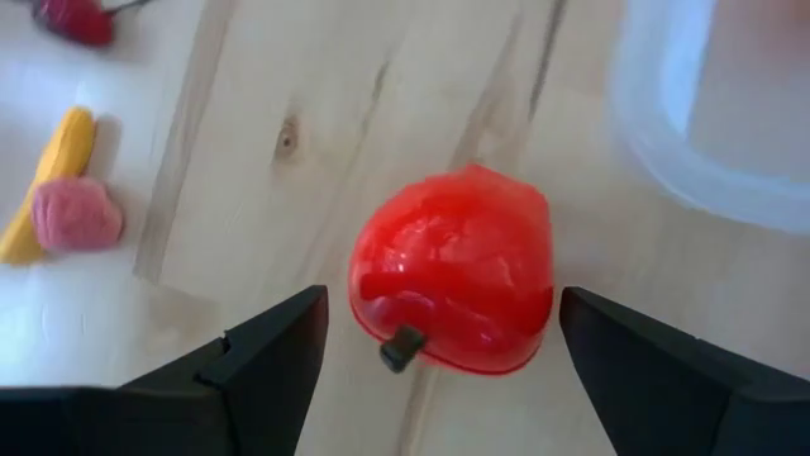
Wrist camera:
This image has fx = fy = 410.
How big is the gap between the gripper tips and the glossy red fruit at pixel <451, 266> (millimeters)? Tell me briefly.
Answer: The gap is 17 mm.
